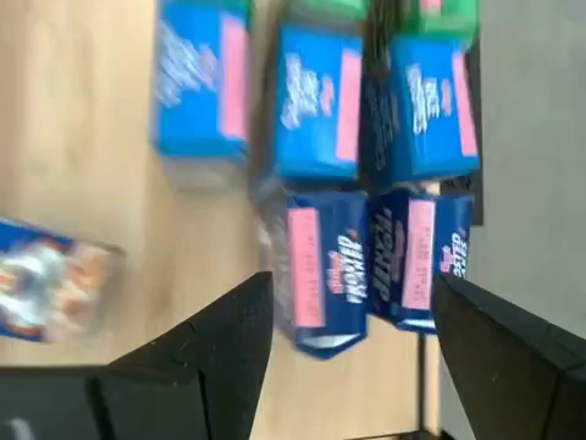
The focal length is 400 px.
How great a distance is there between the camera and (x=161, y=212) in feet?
1.12

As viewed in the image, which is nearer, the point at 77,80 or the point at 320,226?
the point at 320,226

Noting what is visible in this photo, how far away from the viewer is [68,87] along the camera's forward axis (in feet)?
1.08

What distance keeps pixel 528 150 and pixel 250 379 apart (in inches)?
62.92

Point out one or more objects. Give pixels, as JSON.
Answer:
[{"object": "dark blue boxes", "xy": [369, 265]}]

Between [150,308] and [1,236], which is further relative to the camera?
[150,308]

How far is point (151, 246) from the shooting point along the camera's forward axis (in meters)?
0.34

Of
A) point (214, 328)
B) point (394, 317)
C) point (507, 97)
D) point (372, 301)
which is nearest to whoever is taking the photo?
point (214, 328)

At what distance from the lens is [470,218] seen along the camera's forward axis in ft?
0.69

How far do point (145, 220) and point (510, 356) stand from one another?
31.5 centimetres

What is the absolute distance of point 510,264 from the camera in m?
1.35

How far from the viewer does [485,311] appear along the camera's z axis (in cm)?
7.7

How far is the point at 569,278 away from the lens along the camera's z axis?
1401 mm

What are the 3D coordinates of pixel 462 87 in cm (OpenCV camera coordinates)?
(9.4, -7.3, 21.2)

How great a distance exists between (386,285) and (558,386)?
166 mm

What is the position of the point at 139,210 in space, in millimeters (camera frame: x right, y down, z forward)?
(-127, -8, 336)

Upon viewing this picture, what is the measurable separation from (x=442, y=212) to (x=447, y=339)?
0.400ft

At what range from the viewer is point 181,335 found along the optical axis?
0.07m
